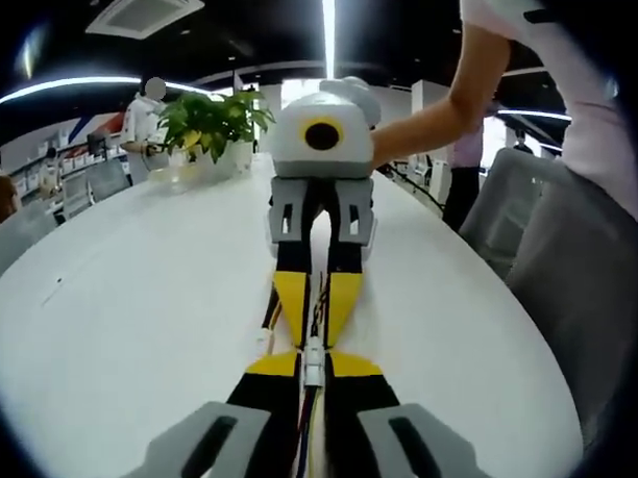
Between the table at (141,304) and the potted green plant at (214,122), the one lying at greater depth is the potted green plant.
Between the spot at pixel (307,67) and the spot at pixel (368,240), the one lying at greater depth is the spot at pixel (307,67).
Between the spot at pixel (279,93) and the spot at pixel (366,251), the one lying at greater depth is the spot at pixel (279,93).
